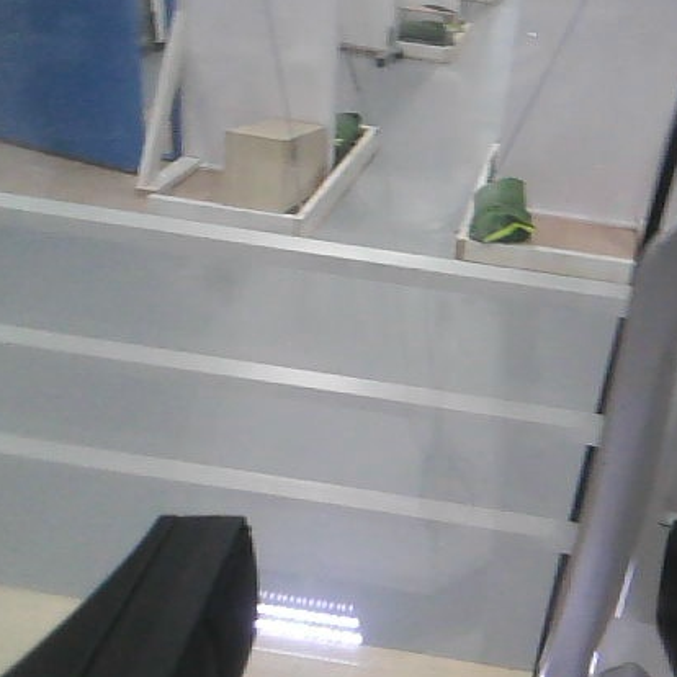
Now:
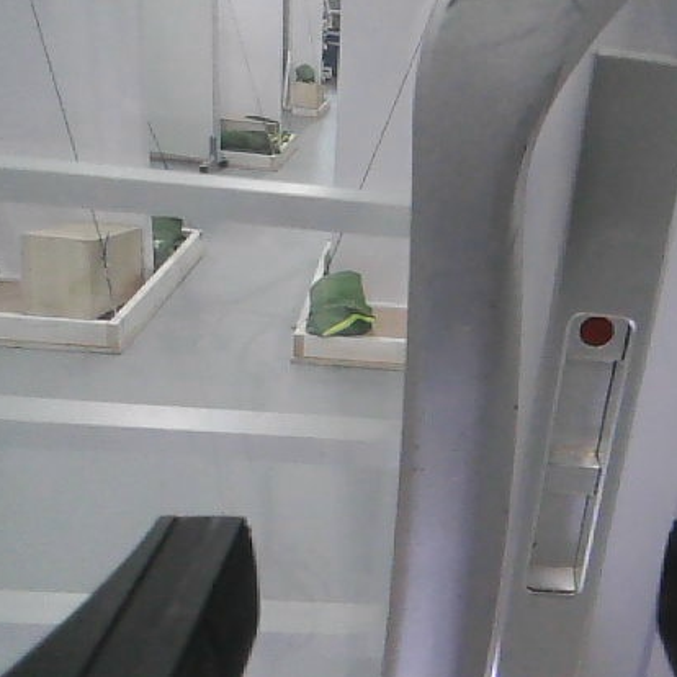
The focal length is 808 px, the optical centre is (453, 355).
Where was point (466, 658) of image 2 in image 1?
[620, 563]
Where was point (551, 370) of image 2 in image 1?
out of view
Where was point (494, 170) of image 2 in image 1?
[672, 325]
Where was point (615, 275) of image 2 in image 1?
out of view
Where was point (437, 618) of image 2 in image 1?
[607, 540]
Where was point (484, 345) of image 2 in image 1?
[653, 403]
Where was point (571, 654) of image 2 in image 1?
out of view
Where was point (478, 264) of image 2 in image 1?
[656, 365]
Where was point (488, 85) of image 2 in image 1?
[674, 286]
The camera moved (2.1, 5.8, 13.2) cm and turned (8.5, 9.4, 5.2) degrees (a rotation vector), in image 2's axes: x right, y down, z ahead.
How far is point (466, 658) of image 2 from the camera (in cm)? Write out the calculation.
Same point in image 1: (620, 563)
Lens distortion: small
Without the rotation = (620, 563) rotated by (-8.5, -9.4, -5.2) degrees = (514, 680)
Shift in x = 514 - 466 = 48 px
Pixels from centre = 514 - 453 = 61 px
Depth = (focal length * move right - pixels from centre * move ahead) / shift = (808 * 2.1 - 61 * 13.2) / 48 = (1696.8 - 805.2) / 48 = 891.6 / 48 = 18.6 cm
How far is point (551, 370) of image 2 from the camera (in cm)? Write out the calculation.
Same point in image 1: out of view, so can't triangulate
Depth by eye: about 20.8 cm
